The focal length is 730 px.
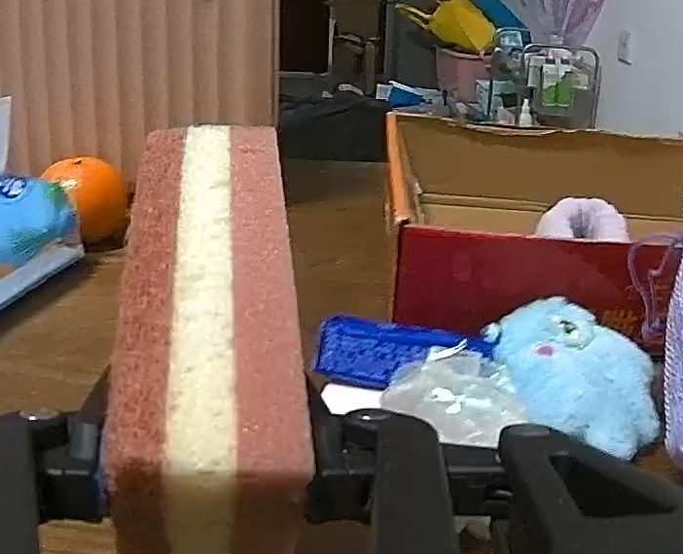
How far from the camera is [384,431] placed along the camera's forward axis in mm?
109

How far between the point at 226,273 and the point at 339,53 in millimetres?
4674

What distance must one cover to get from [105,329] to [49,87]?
215mm

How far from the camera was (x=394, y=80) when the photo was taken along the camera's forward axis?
3.13 metres

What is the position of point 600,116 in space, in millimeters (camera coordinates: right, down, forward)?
(791, -458, 2053)

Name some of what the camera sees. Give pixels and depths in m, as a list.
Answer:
- sponge (207, 323): 0.120 m

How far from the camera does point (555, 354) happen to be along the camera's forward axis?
0.977 feet

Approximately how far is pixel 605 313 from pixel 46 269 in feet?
1.02

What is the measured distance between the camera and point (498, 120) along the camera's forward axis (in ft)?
7.62

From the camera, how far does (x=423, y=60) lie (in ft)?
9.88

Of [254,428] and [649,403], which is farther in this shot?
[649,403]

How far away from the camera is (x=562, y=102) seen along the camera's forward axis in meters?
1.99

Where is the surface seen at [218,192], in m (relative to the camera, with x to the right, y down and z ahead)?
(-0.025, -0.017, 0.147)

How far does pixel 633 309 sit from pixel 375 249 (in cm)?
19.5

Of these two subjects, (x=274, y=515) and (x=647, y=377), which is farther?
(x=647, y=377)

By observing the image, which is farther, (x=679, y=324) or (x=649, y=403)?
(x=649, y=403)

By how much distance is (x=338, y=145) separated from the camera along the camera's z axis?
1.32m

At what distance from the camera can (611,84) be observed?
1.96 metres
